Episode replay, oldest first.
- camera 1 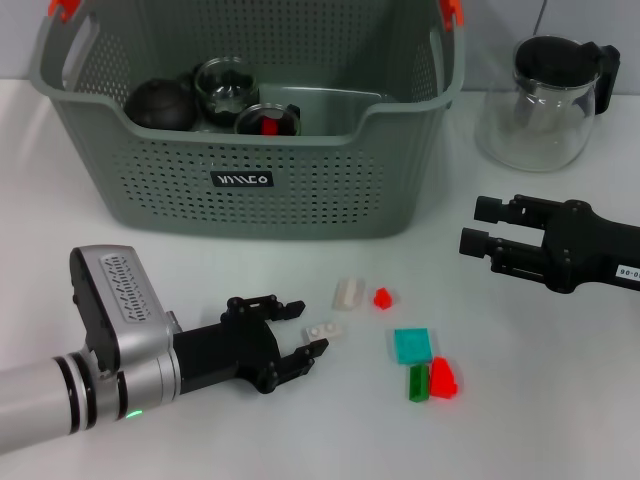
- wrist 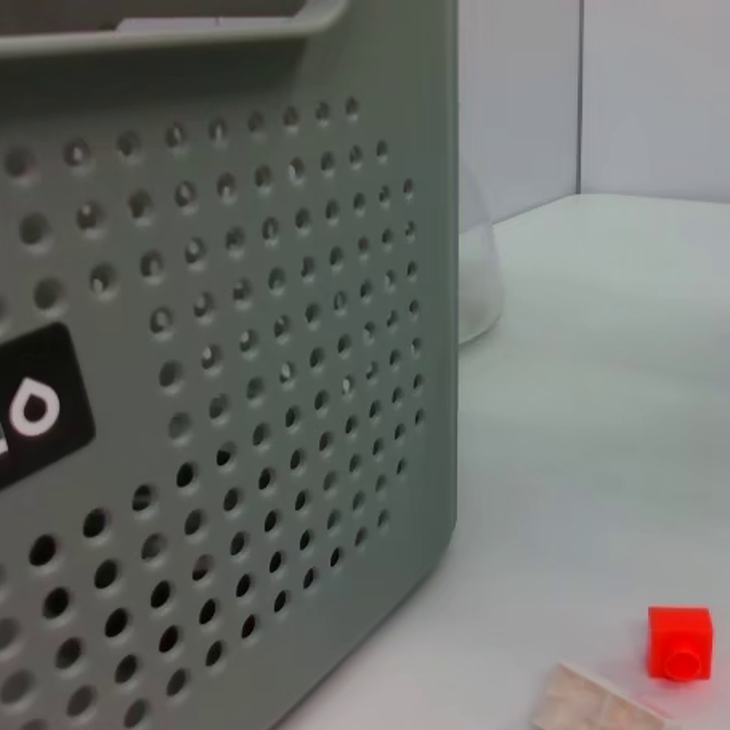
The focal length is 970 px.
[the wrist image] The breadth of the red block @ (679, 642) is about 16 mm.
